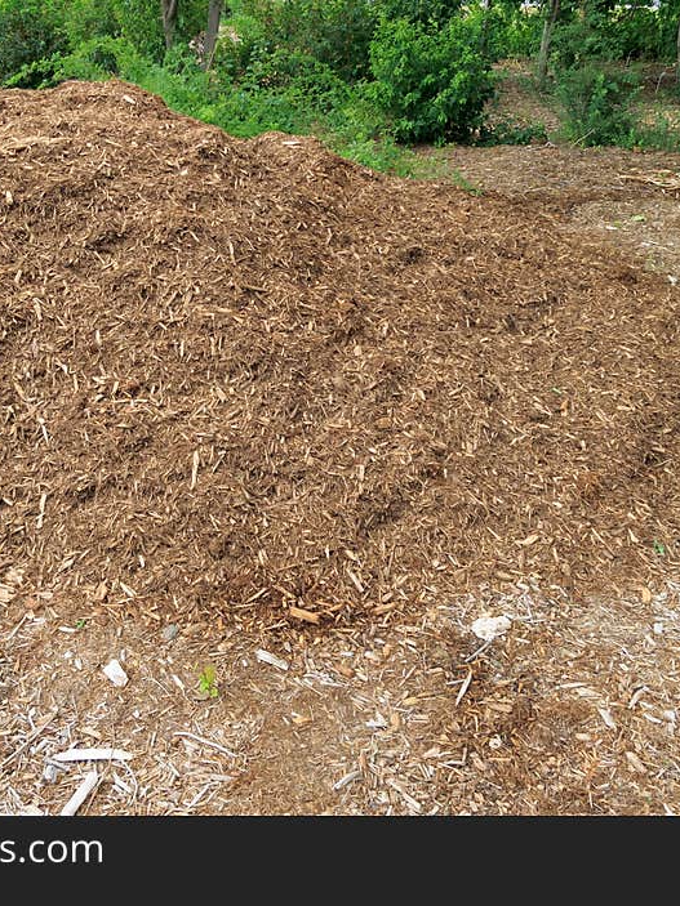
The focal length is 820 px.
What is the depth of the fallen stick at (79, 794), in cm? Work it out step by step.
Edge pixels: (98, 772), (66, 816)
True size: about 14.2 cm
Size in the image = sqrt((98 - 66)^2 + (816 - 772)^2) = 54 px
Depth = focal length * true size / size in the image = 820 * 14.2 / 54 = 215.6 cm
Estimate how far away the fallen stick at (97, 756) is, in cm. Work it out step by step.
Edge pixels: (52, 755), (133, 754)
True size: about 21.9 cm
Size in the image = sqrt((133 - 52)^2 + (755 - 754)^2) = 81 px
Depth = focal length * true size / size in the image = 820 * 21.9 / 81 = 221.7 cm
